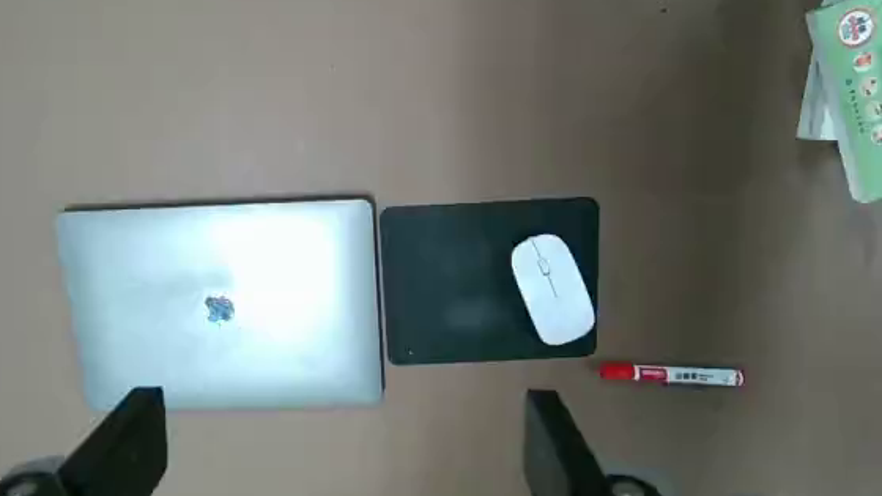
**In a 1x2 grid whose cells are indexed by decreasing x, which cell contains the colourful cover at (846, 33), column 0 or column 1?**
column 0

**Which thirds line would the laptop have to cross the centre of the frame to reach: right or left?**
right

